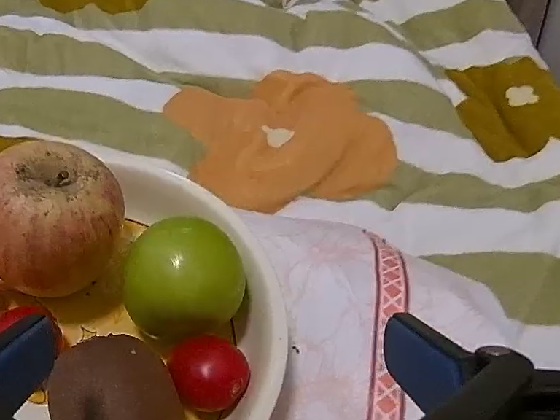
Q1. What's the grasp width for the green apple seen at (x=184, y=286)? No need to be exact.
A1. 50 millimetres

